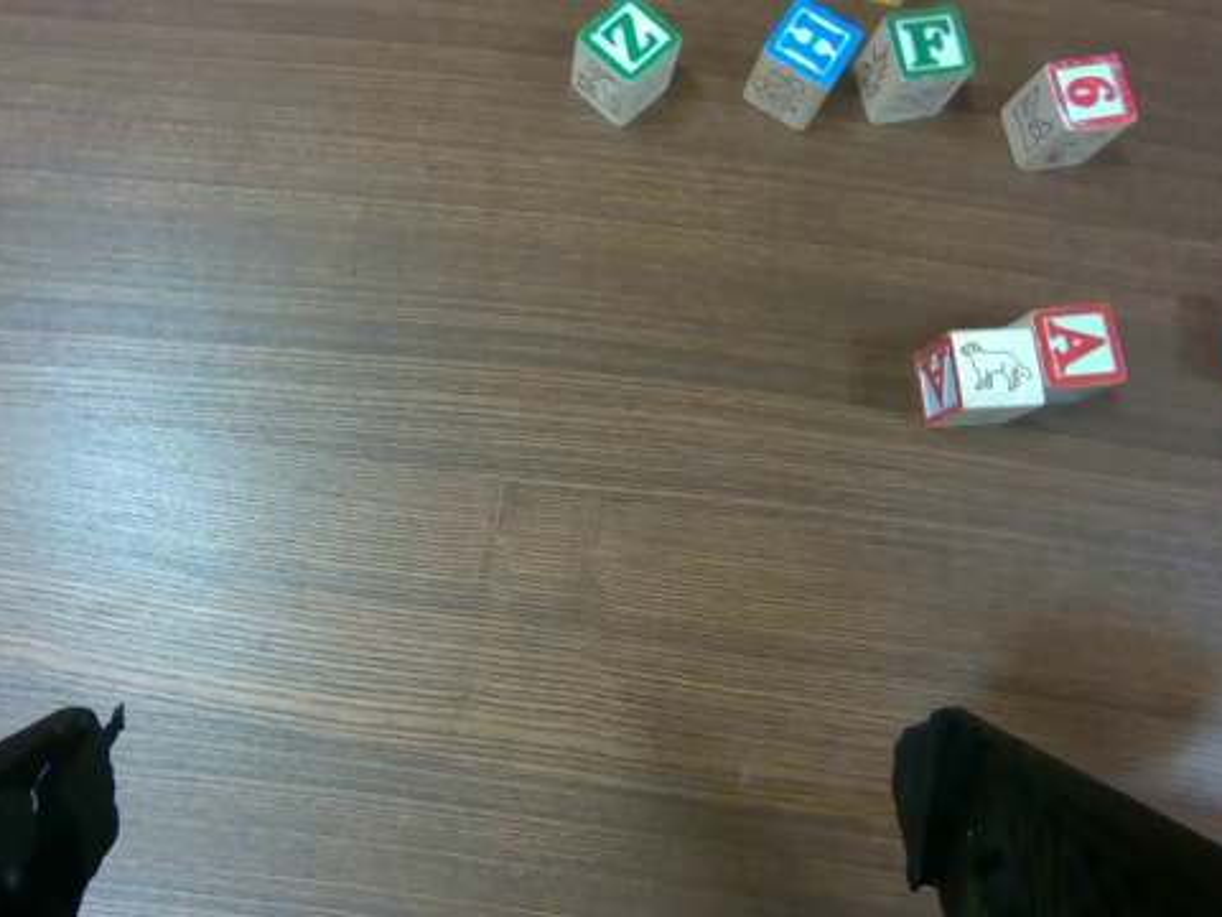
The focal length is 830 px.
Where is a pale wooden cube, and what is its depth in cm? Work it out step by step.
Position in the image: (981, 385)
Edges: (973, 332), (985, 423)
Span in the image = √((985 − 973)² + (423 − 332)²) = 92 px
Actual span ≈ 3.3 cm
Distance from the camera = focal length × actual span ÷ span in the image = 830 × 3.3 ÷ 92 = 29.8 cm
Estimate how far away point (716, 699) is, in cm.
29.7
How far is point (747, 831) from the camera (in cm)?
28.8
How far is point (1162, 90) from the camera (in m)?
0.346
